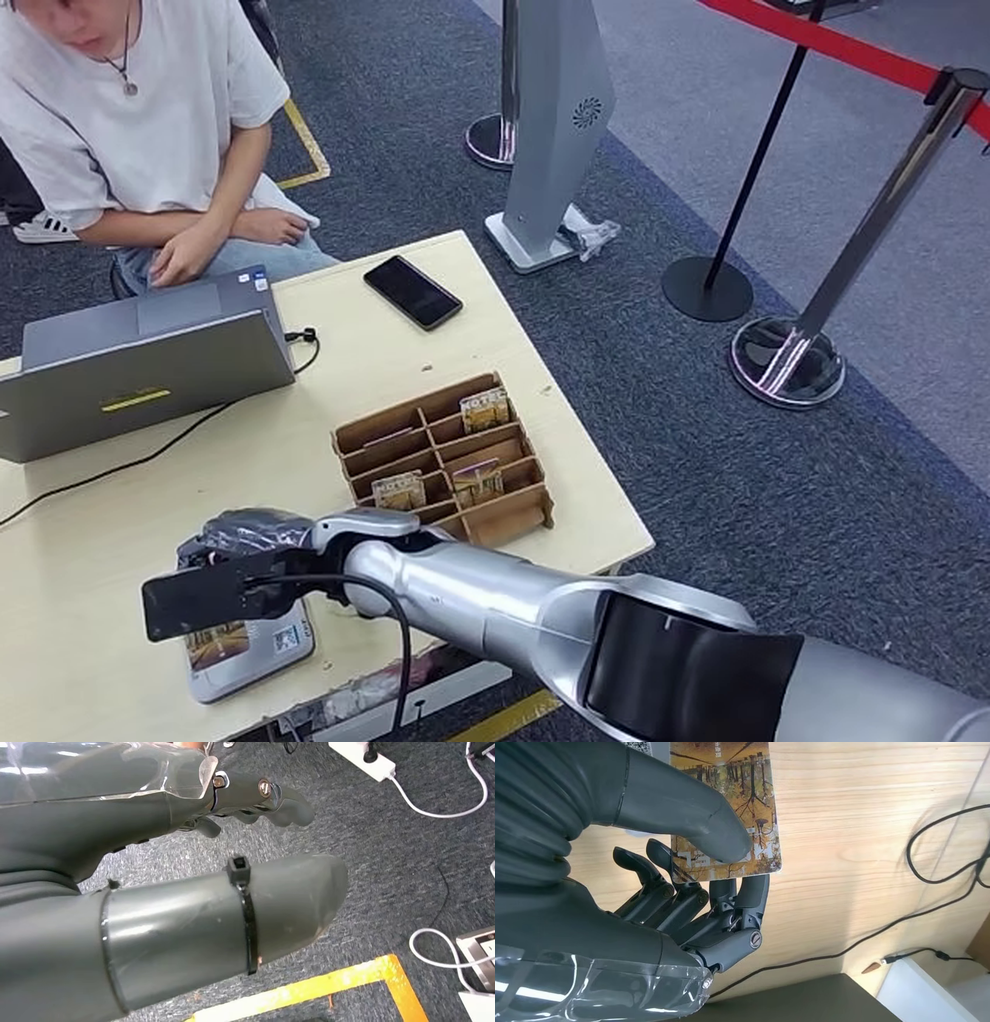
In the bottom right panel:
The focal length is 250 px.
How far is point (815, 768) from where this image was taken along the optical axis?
9.66 inches

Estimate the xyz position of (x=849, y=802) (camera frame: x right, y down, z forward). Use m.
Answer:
(0.119, -0.091, 0.273)

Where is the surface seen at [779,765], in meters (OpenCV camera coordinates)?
(0.036, -0.113, 0.235)

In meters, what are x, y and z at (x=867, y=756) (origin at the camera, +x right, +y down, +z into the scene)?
(0.127, -0.130, 0.251)

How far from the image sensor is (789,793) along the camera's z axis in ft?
0.826

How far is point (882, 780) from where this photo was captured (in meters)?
0.269

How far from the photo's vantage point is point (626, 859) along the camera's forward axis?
0.164 metres

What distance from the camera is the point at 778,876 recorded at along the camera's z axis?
0.989ft

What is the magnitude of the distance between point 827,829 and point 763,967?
218 mm

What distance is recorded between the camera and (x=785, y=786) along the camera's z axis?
248 mm

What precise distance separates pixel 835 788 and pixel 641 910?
8.83 inches

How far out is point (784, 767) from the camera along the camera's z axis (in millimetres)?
238

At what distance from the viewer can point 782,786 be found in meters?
0.247

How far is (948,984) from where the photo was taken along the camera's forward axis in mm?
567
